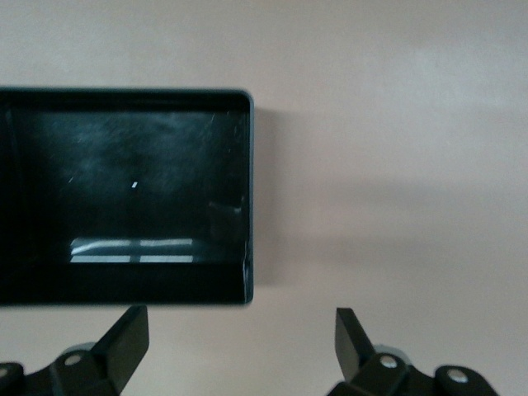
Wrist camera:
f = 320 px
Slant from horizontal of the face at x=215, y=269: 87°
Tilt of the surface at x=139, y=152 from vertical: 89°
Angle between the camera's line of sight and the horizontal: 76°
